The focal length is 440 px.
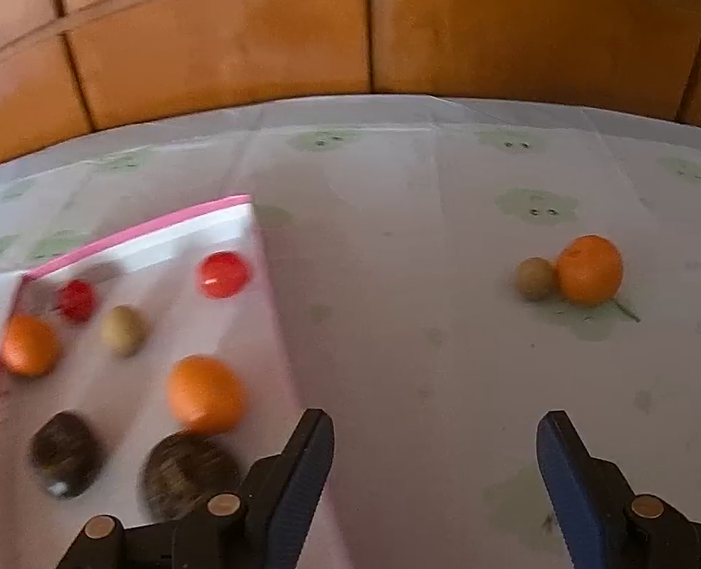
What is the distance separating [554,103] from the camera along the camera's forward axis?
1.424 feet

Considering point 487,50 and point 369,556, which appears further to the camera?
point 487,50

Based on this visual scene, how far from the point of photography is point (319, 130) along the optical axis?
385 millimetres

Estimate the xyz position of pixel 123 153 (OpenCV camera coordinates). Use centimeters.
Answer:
(-24.5, -13.7, 41.1)

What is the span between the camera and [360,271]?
0.861 feet

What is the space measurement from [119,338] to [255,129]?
25.4 cm

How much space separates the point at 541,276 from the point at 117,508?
254mm

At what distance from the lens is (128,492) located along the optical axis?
0.177 meters

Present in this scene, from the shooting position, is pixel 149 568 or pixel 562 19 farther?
pixel 562 19

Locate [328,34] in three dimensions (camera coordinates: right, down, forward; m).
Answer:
(-0.033, -0.258, 0.407)

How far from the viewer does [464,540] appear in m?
0.155

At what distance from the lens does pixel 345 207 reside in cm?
30.6

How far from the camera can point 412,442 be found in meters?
0.188

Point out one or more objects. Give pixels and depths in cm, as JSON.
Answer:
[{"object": "small brown fruit", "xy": [535, 279], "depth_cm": 23.2}, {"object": "pink-rimmed tray", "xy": [149, 235], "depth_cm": 27.0}, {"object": "tan fruit", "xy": [122, 330], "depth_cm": 22.0}]

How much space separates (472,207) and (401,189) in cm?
5.4

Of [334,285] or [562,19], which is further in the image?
[562,19]

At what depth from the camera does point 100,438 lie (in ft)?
0.647

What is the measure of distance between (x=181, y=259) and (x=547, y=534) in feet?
0.859
